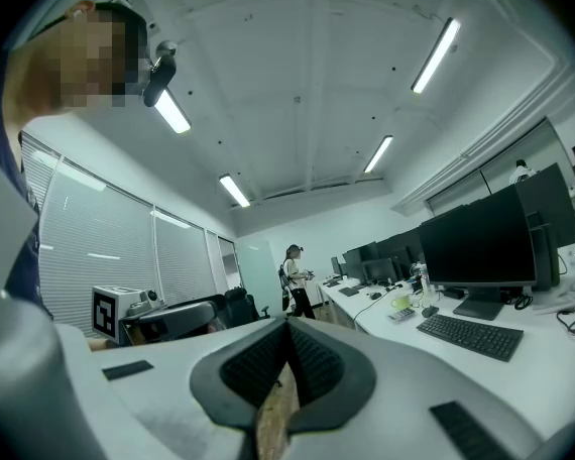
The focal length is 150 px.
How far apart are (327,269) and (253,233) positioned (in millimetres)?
2268

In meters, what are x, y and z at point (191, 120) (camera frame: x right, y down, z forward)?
(-1.543, -1.779, 1.953)

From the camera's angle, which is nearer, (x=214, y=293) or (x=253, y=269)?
(x=214, y=293)

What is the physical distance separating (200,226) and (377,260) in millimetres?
2771

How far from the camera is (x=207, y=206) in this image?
9.993ft

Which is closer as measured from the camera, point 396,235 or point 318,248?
point 396,235

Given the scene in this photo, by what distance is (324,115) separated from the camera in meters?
2.384

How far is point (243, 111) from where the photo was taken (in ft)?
6.790

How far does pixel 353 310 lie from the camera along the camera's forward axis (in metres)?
0.999

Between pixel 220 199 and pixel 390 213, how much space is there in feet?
16.543

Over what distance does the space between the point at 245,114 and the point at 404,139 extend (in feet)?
12.308

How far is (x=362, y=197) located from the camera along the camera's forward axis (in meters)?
4.483

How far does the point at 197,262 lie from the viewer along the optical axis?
2141 mm

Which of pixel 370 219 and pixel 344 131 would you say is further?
pixel 370 219

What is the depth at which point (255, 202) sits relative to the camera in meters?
4.529

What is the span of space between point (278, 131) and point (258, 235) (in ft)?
8.767

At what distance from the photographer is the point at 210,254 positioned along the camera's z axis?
256.3 cm

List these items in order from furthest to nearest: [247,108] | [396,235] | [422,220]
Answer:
[422,220], [247,108], [396,235]

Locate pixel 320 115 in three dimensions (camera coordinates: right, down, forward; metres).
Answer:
(0.532, -1.907, 2.195)

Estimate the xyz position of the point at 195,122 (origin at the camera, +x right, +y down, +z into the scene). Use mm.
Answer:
(-1501, -1773, 2015)

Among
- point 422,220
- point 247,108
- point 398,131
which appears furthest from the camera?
point 422,220

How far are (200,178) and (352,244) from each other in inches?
162.45

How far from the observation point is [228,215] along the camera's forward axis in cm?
416.3
